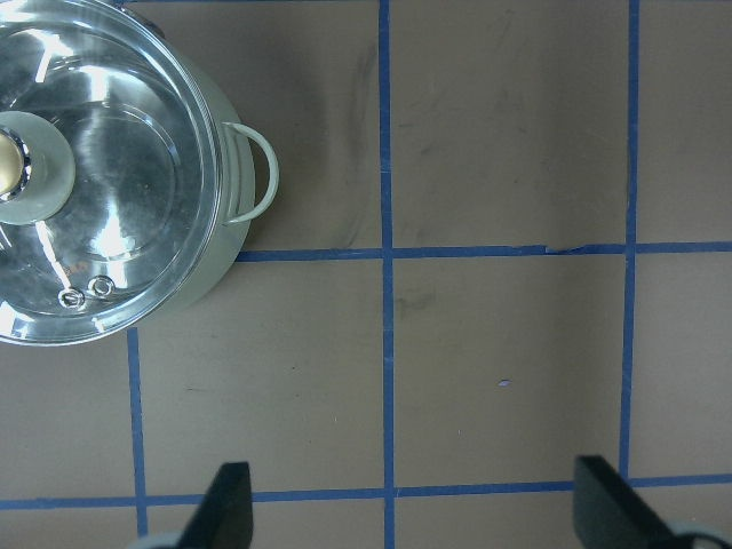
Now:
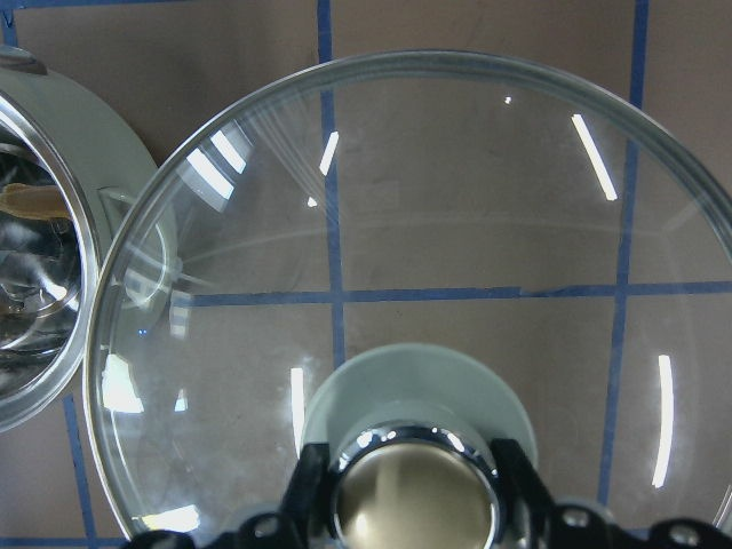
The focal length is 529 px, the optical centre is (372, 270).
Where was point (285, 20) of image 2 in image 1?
[352, 18]
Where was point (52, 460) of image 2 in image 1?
[110, 413]
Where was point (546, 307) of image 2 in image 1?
[567, 263]
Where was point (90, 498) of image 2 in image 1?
[144, 452]
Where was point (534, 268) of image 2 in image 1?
[557, 228]
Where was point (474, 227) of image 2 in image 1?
[505, 192]
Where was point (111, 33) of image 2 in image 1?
[206, 24]
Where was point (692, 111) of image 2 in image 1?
[678, 100]
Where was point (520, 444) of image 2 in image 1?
on the gripper
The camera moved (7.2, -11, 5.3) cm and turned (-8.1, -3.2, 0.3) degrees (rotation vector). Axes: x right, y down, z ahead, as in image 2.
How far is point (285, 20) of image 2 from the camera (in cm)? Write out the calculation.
Match in image 1: (352, 18)
Lens distortion: small
Corrected for the turn = (352, 18) rotated by (8.1, 3.2, -0.3) degrees = (380, -81)
Shift in y = -81 − 20 = -101 px
Pixels from centre = -81 − 270 = -351 px
Depth = (focal length × move down − pixels from centre × move ahead) ÷ shift = (529 × (-11) − (-351) × 5.3) ÷ (-101) = (-5819 − (-1860.3)) ÷ (-101) = -3958.7 ÷ (-101) = 39.2 cm
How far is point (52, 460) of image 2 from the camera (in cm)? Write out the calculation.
Match in image 1: (110, 413)
Lens distortion: small
Corrected for the turn = (110, 413) rotated by (8.1, 3.2, -0.3) degrees = (153, 334)
Shift in y = 334 − 460 = -126 px
Pixels from centre = 334 − 270 = 64 px
Depth = (focal length × move down − pixels from centre × move ahead) ÷ shift = (529 × (-11) − 64 × 5.3) ÷ (-126) = (-5819 − 339.2) ÷ (-126) = -6158.2 ÷ (-126) = 48.9 cm
